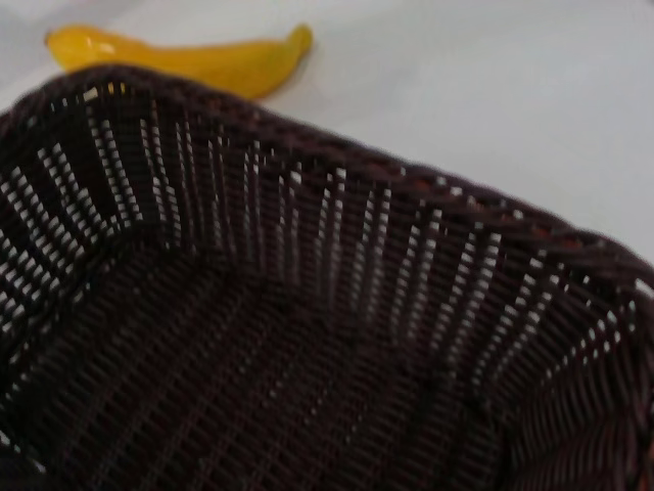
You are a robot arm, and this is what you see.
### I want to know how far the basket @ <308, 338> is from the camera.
35.6 cm

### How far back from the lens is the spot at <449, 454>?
31.5 cm

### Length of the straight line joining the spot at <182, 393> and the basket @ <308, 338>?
7.5 cm

